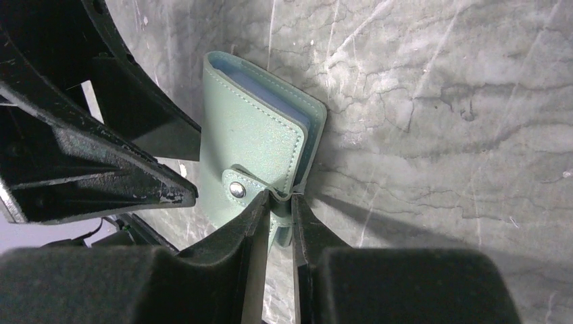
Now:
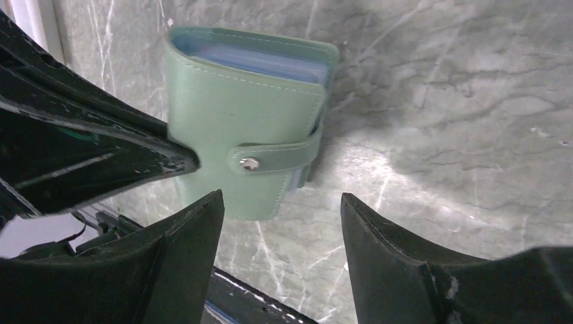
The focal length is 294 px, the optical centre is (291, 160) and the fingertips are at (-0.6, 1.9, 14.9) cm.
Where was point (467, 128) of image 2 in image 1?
[469, 163]
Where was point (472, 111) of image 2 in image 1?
[475, 141]
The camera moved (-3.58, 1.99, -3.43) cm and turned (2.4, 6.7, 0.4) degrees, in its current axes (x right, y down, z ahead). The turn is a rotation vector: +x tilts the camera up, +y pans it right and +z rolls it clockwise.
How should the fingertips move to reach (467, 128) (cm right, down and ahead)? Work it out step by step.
Match in image 1: (469, 163)
Lens distortion: small
Corrected for the turn = (469, 163) rotated by (-2.4, -6.7, -0.4) degrees = (425, 174)
Shift in y = 174 - 128 = 46 px
Pixels from centre = 174 - 160 = 14 px
Depth = (focal length * move down - pixels from centre * move ahead) / shift = (294 * 1.99 - 14 * (-3.43)) / 46 = (585.06 - (-48.02)) / 46 = 633.08 / 46 = 13.8 cm
Right of the camera = (x - centre x) * depth / focal length = (467 - 291) * 13.8 / 294 = 8.3 cm
Down from the camera = (y - centre y) * depth / focal length = (128 - 160) * 13.8 / 294 = -1.5 cm
Offset = (right, down, depth) - fingertips = (8.3, -1.5, 13.8) - (-0.6, 1.9, 14.9) = (8.9, -3.4, -1.1) cm
Would the fingertips close on that exact spot? no
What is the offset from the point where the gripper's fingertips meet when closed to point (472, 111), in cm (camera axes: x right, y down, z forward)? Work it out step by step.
Match in image 1: (475, 141)
Lens distortion: small
Corrected for the turn = (475, 141) rotated by (-2.4, -6.7, -0.4) degrees = (430, 153)
Shift in x = 430 - 472 = -42 px
Pixels from centre = 430 - 291 = 139 px
Depth = (focal length * move right - pixels from centre * move ahead) / shift = (294 * (-3.58) - 139 * (-3.43)) / (-42) = (-1052.52 - (-476.77)) / (-42) = -575.75 / (-42) = 13.7 cm
Right of the camera = (x - centre x) * depth / focal length = (472 - 291) * 13.7 / 294 = 8.4 cm
Down from the camera = (y - centre y) * depth / focal length = (111 - 160) * 13.7 / 294 = -2.3 cm
Offset = (right, down, depth) - fingertips = (8.4, -2.3, 13.7) - (-0.6, 1.9, 14.9) = (9.0, -4.2, -1.2) cm
Would the fingertips close on that exact spot? no
